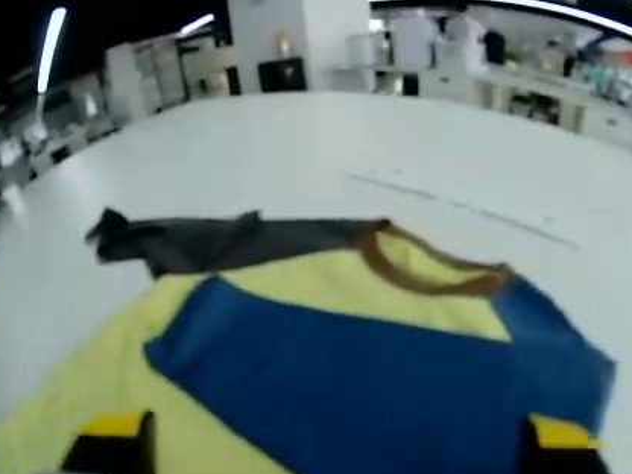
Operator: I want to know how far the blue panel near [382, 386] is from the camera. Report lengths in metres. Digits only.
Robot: 0.155
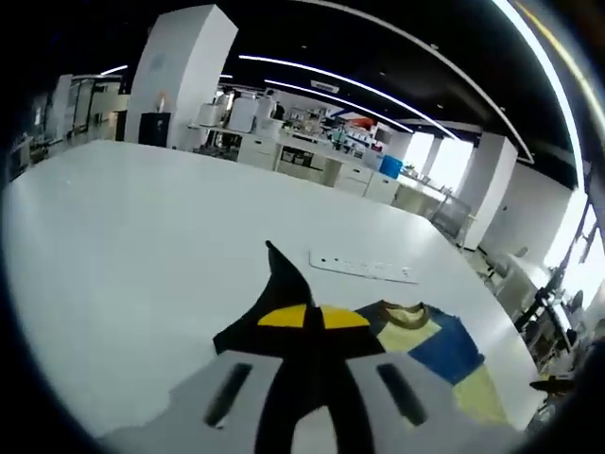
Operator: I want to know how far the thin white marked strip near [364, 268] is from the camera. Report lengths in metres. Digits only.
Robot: 0.448
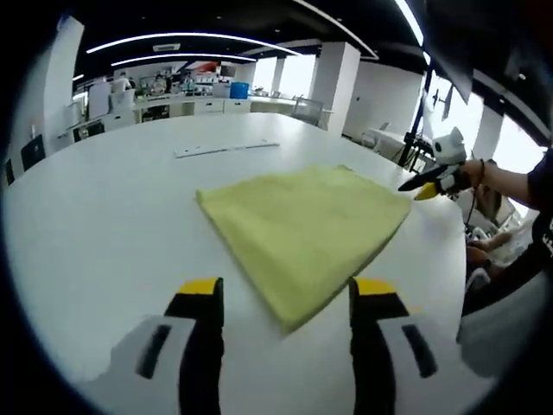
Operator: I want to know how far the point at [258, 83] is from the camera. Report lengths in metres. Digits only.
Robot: 5.725
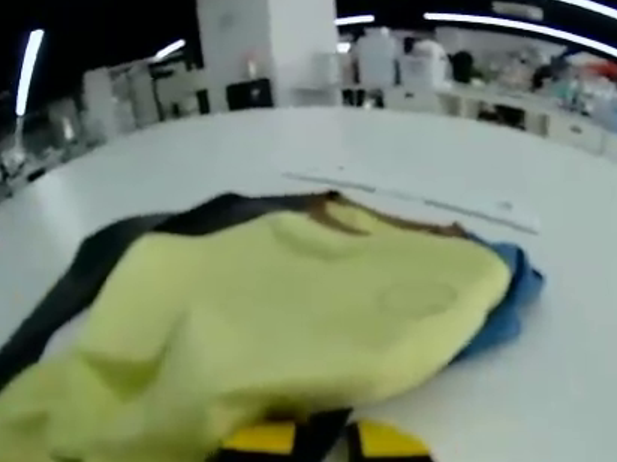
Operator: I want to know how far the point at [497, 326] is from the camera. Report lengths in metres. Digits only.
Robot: 0.128
